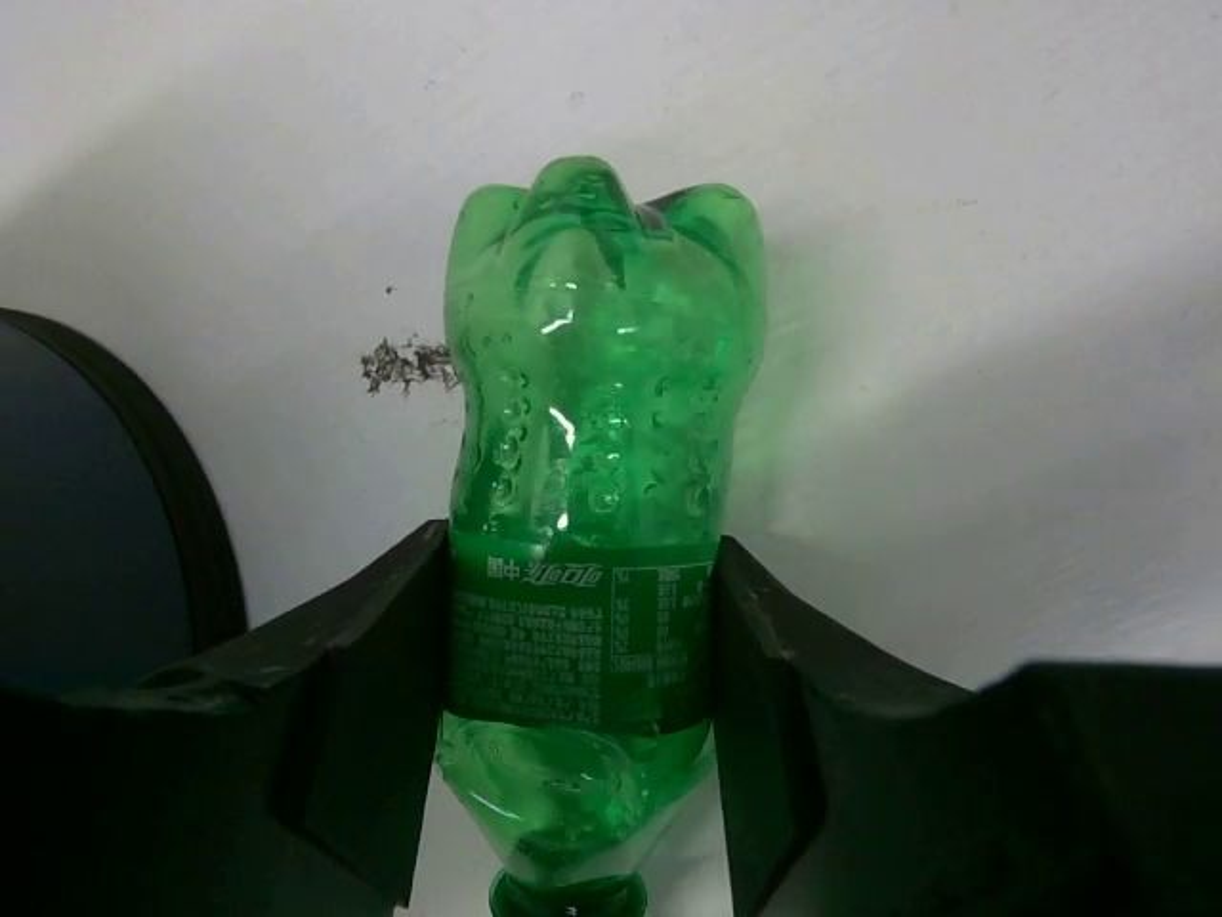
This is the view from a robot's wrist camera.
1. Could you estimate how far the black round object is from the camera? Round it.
Approximately 0.18 meters.
